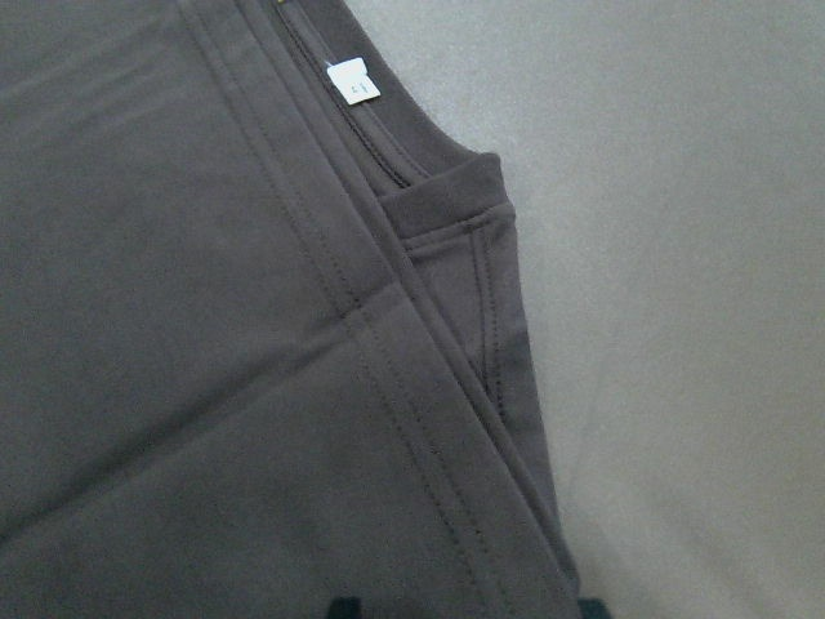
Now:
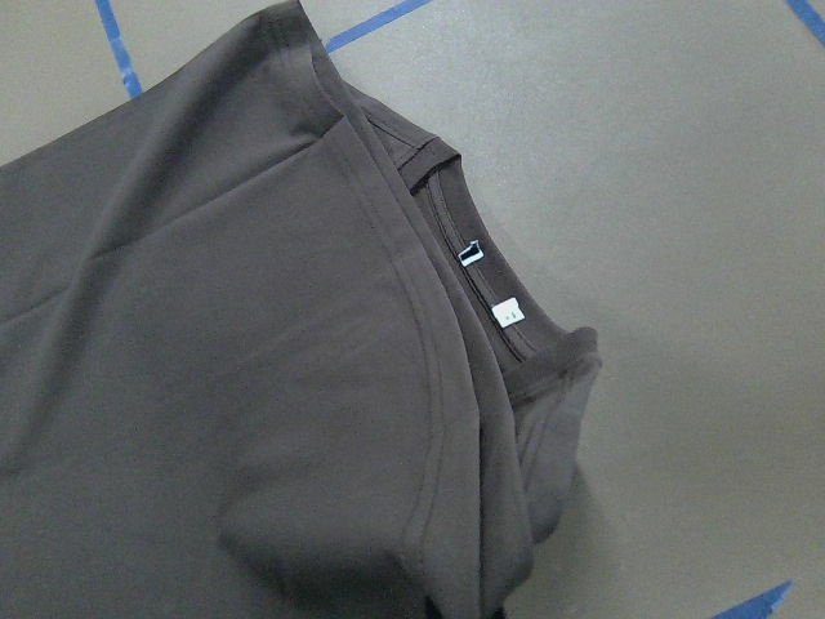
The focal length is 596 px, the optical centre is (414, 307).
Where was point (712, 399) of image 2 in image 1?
out of view
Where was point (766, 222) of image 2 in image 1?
out of view
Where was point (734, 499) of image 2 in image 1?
out of view
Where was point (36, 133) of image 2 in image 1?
out of view
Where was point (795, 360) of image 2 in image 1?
out of view
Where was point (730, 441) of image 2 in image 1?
out of view
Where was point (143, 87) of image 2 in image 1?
out of view
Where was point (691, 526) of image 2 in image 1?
out of view
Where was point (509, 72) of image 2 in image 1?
out of view
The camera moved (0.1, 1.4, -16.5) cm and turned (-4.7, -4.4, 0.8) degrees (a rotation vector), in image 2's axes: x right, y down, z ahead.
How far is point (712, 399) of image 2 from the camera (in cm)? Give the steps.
Same point in image 1: out of view, so can't triangulate
Estimated depth ~ 30.0 cm
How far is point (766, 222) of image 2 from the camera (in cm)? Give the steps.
Same point in image 1: out of view, so can't triangulate
Estimated depth ~ 31.9 cm
